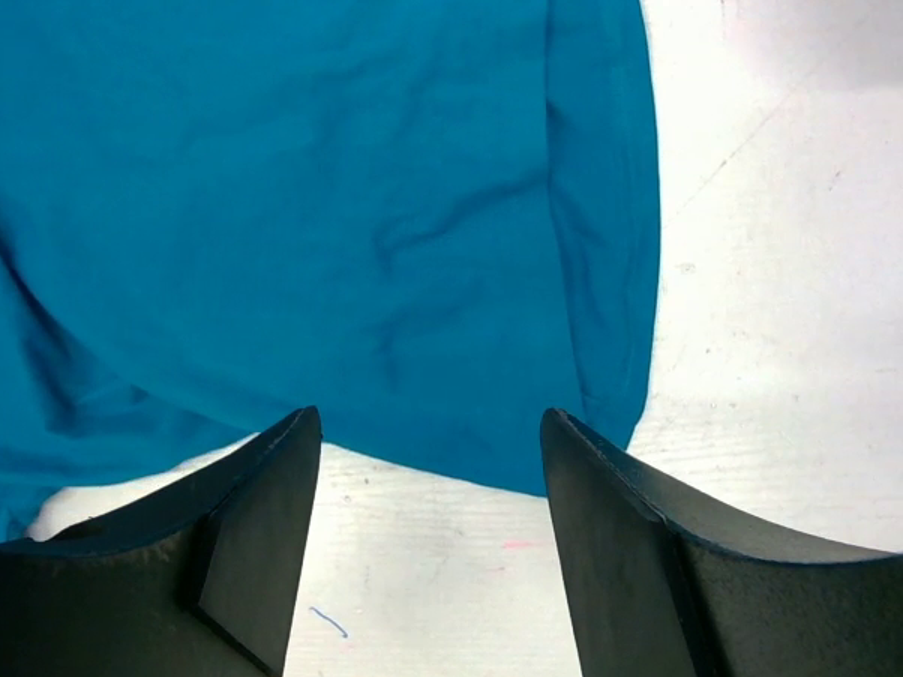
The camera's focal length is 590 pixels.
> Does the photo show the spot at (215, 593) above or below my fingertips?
Below.
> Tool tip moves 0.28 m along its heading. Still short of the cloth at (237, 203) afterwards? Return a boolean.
False
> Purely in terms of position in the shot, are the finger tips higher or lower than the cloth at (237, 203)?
Lower.
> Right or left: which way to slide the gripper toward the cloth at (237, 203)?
Left.
